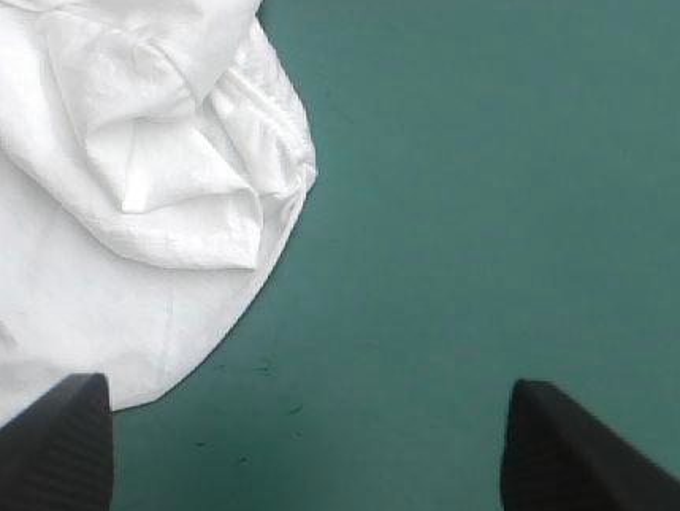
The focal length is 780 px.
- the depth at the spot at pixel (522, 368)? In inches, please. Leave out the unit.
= 14.8
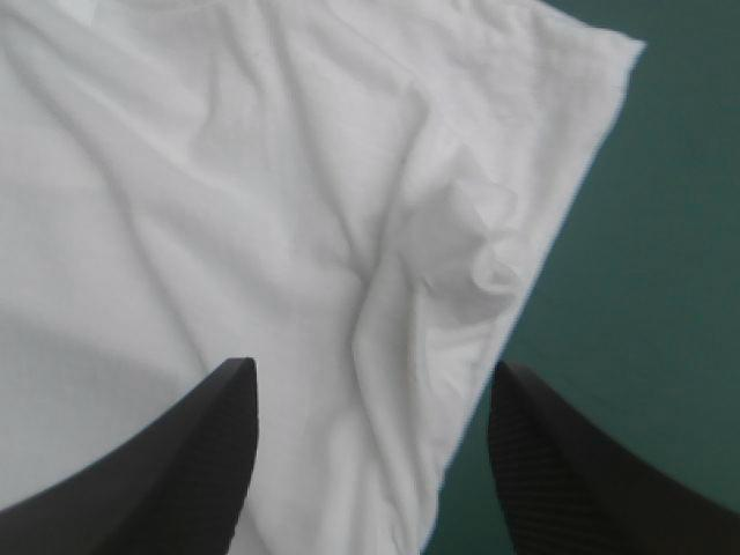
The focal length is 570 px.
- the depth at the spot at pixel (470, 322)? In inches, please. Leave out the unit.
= 9.3
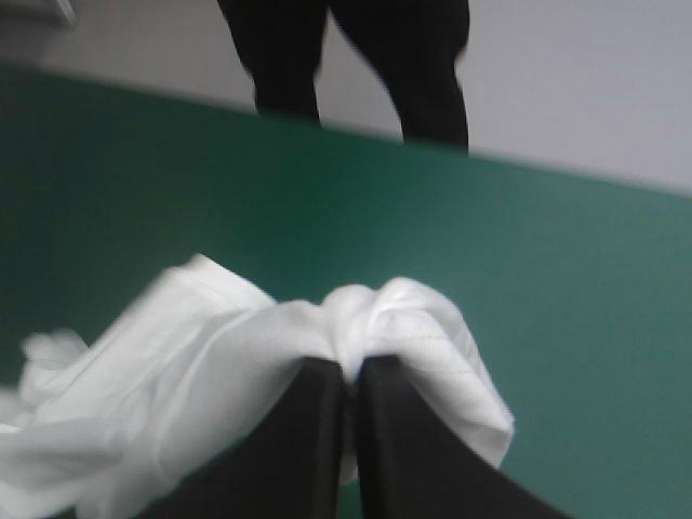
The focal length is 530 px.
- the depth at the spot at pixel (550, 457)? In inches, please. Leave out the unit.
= 17.5
